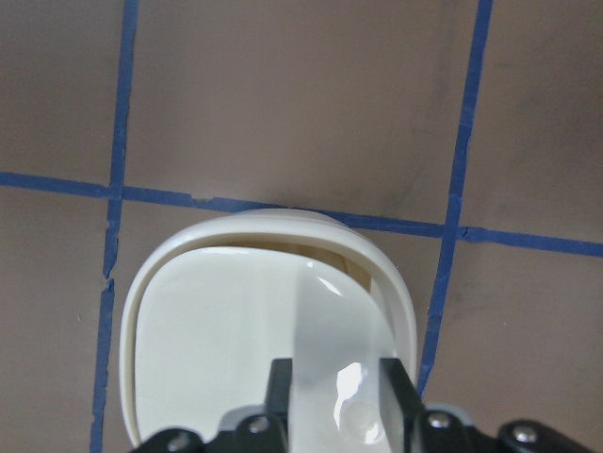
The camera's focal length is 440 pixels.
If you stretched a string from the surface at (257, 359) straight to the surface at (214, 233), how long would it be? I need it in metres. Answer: 0.06 metres
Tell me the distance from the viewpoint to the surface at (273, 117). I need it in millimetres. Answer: 309 millimetres
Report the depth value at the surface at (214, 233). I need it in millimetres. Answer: 176 millimetres
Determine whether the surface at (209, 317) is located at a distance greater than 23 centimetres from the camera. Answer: no
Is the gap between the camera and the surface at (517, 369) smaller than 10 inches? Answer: no
